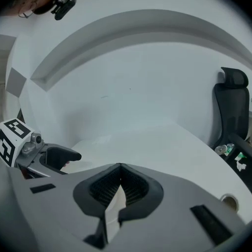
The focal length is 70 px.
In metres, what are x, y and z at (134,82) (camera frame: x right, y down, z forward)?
(0.049, -0.259, 0.405)

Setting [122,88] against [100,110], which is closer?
[122,88]

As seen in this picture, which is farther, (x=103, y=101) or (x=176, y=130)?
(x=103, y=101)

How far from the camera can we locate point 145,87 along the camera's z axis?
409mm

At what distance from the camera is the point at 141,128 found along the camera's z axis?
0.505 m

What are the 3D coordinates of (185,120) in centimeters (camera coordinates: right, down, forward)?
(42.5, -3.7, 45.5)

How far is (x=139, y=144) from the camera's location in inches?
14.17

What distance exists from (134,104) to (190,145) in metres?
0.363

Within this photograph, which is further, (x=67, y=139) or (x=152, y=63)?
(x=67, y=139)

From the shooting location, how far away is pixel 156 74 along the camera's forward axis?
0.374 m

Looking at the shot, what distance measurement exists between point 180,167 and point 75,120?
2.300ft

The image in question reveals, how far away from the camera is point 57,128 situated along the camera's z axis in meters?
0.574

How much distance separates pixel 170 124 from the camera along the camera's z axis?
1.539 feet

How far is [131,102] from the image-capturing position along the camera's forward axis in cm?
44.9

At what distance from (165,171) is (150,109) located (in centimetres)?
36.0

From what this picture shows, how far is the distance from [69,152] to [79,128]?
44.9cm

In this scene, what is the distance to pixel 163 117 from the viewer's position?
464 millimetres
